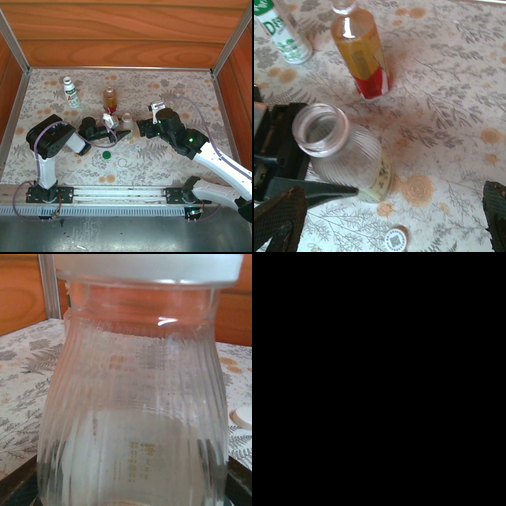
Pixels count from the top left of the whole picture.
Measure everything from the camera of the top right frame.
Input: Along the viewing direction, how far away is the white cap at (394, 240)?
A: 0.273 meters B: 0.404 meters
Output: A
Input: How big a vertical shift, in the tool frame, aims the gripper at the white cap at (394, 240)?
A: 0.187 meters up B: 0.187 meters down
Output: B
